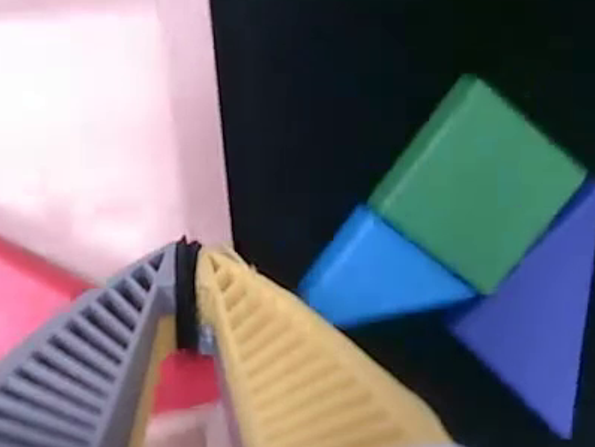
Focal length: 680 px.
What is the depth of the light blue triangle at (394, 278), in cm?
15.3
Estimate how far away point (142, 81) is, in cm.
13.6
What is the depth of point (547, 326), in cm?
15.9
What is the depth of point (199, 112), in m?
0.135
